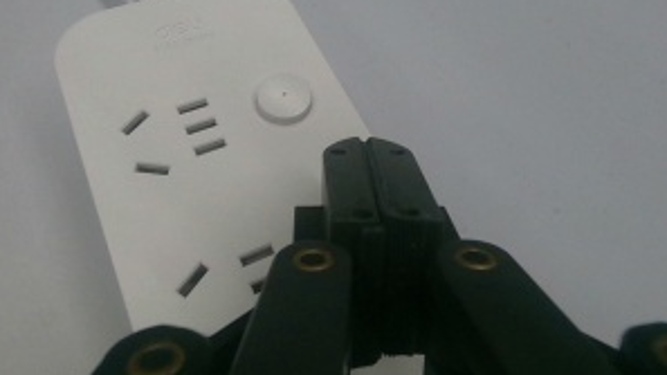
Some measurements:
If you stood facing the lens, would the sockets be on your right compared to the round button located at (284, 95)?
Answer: yes
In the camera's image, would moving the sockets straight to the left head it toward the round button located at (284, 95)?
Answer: no
